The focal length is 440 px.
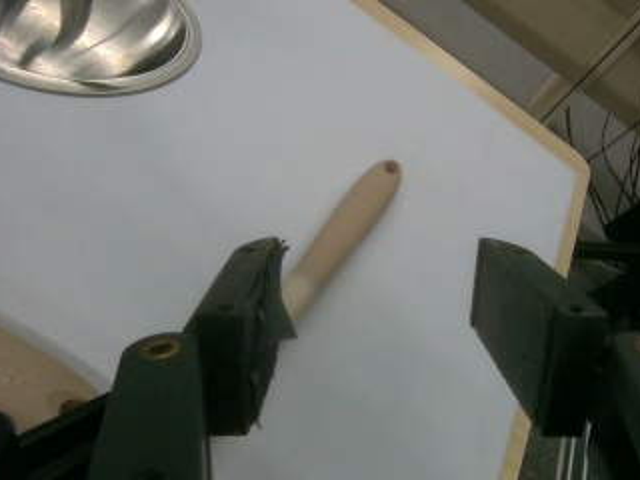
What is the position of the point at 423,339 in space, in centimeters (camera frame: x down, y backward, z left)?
(5.3, -23.2, -5.6)

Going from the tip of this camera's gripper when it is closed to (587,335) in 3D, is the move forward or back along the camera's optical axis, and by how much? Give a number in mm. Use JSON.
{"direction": "back", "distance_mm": 46}

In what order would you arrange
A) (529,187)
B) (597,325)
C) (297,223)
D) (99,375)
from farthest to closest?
(529,187) > (297,223) > (99,375) > (597,325)

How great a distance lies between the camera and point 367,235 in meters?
0.256

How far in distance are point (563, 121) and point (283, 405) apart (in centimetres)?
223.9

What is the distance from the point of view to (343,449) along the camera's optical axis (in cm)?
18.5

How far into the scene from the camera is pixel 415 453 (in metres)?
0.196

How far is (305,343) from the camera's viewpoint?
206mm

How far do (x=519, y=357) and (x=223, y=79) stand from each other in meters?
0.260

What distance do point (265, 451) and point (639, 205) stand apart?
151.3 centimetres

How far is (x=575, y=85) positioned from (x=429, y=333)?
1577mm

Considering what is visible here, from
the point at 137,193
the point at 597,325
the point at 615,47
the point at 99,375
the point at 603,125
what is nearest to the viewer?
the point at 597,325

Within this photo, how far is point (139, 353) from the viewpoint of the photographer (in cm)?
6.7

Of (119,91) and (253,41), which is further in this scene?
(253,41)

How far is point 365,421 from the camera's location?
0.643ft

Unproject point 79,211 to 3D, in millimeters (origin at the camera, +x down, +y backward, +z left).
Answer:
(-13, -201, 109)

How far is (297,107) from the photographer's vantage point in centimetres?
29.6

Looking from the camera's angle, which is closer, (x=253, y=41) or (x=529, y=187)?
(x=253, y=41)

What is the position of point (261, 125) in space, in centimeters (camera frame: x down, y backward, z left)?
(-7.2, -27.3, 3.7)

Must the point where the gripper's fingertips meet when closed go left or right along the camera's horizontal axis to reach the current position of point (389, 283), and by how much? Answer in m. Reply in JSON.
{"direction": "right", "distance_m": 0.025}

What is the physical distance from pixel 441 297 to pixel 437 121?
0.166 meters

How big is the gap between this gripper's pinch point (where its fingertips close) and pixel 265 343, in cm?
4.0

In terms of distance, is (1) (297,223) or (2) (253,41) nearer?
(1) (297,223)

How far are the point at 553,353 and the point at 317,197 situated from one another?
0.652ft

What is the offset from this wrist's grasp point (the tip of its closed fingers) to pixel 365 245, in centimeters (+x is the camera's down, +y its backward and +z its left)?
(-0.3, -14.0, -1.3)

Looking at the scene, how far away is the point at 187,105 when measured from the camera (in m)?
0.260

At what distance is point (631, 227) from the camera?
4.319 feet
